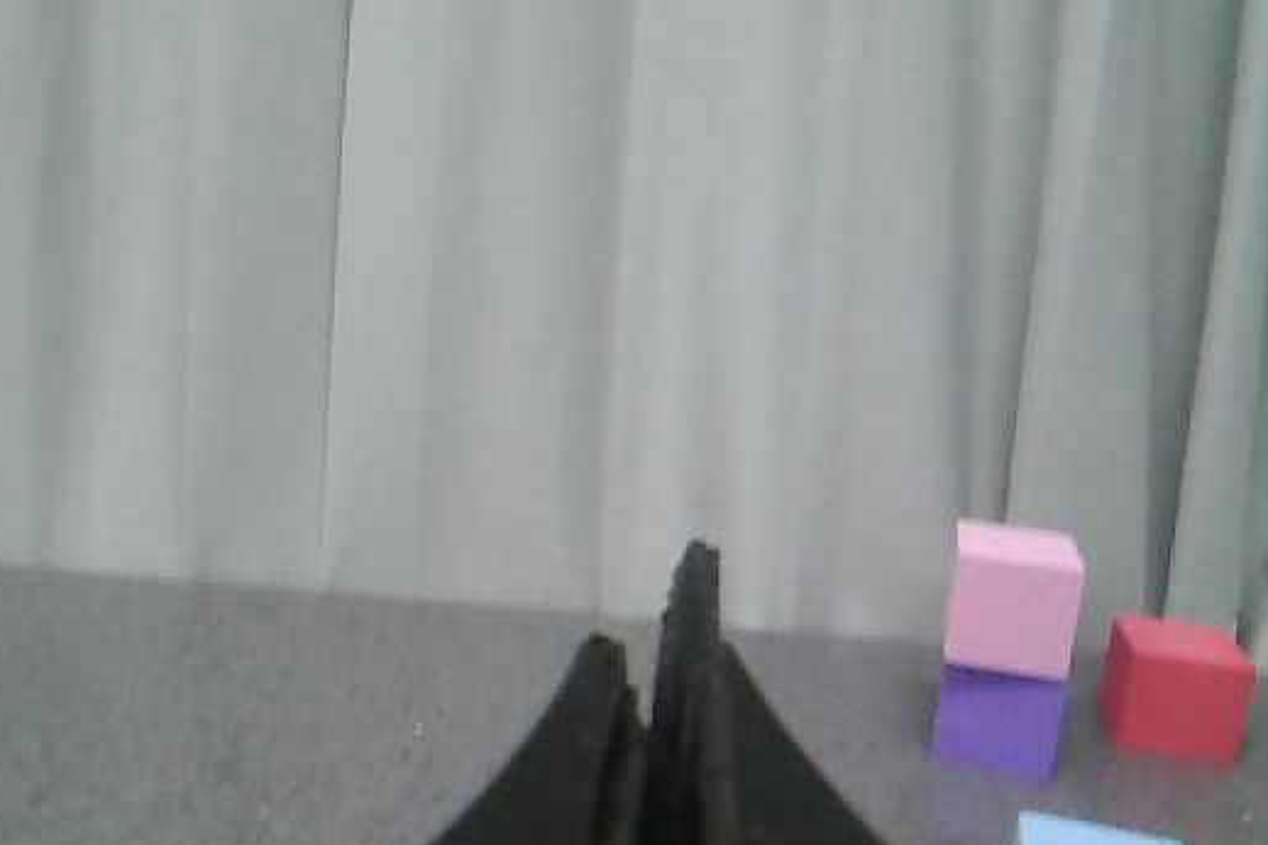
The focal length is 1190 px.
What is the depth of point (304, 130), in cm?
73.6
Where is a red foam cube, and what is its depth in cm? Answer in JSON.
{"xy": [1181, 680], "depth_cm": 64.6}
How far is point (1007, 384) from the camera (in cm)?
76.8
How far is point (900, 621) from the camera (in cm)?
79.2
